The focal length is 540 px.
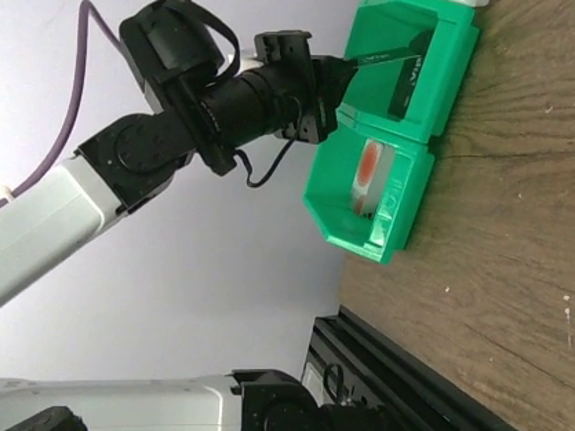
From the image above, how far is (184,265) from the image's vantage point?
744 mm

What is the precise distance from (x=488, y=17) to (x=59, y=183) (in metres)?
0.385

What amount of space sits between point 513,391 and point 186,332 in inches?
19.95

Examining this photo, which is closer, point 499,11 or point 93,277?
point 499,11

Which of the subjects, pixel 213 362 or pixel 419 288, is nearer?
pixel 419 288

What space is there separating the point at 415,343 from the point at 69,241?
304mm

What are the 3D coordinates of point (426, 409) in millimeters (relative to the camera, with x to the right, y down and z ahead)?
(118, 164, 438)

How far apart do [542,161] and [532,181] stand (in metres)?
0.015

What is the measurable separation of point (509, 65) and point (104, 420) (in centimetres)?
42.1

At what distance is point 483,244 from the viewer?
40.9 centimetres

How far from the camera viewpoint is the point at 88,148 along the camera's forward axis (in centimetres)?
41.3

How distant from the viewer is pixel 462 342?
407 millimetres

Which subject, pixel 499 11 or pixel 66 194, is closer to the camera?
pixel 66 194

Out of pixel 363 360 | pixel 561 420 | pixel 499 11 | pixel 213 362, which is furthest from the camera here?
pixel 213 362

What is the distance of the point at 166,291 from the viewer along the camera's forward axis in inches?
29.21

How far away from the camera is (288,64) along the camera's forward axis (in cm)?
49.5

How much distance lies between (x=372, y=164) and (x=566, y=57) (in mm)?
266

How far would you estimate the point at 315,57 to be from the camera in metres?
0.502

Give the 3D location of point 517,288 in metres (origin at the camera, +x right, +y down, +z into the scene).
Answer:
(0.159, 0.050, 0.358)

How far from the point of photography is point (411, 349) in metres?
0.484

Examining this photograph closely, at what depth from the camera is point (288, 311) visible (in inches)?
30.65

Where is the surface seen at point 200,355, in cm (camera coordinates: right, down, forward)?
(-12.2, 19.9, 76.0)

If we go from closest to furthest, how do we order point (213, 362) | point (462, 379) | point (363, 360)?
1. point (462, 379)
2. point (363, 360)
3. point (213, 362)
